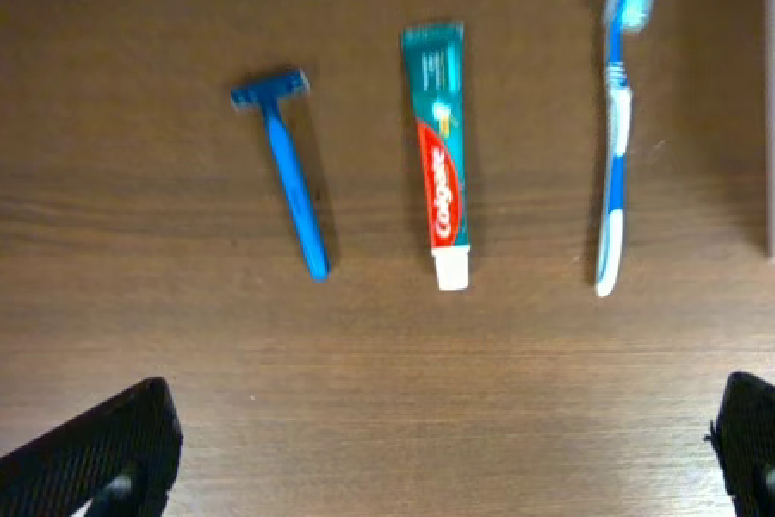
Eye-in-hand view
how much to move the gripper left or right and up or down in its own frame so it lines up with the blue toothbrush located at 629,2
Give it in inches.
3.9in to the right, 1.5in up
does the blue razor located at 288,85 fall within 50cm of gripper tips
yes
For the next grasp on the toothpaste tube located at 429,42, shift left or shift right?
left
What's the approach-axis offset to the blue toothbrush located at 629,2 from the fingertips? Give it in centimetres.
around 26.2cm
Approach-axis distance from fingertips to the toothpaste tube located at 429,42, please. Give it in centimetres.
around 25.1cm
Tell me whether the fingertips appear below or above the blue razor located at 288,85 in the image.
below
